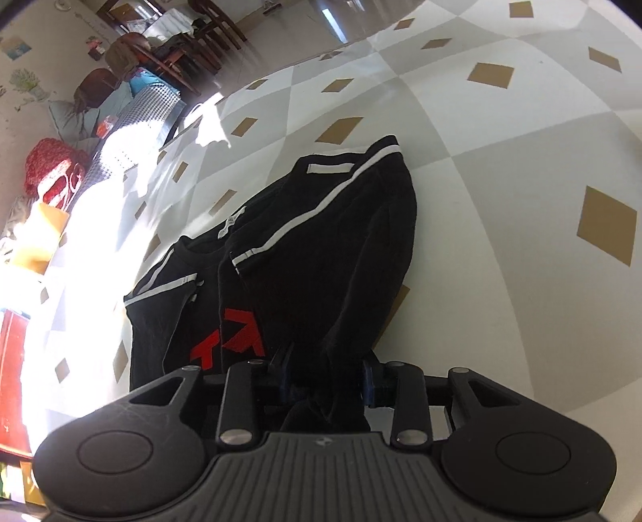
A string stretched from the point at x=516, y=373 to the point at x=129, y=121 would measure 1798 millimeters.
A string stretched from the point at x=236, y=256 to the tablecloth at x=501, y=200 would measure 190 millimeters.
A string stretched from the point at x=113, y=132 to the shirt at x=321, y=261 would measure 1566 millimeters.
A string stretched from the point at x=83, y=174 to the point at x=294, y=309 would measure 1345 millimeters.
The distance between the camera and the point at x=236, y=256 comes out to 214 millimeters.
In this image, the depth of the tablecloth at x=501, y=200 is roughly 165 millimeters.
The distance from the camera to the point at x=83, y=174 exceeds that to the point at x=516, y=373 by 797 millimeters.
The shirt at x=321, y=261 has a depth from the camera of 180 millimeters.
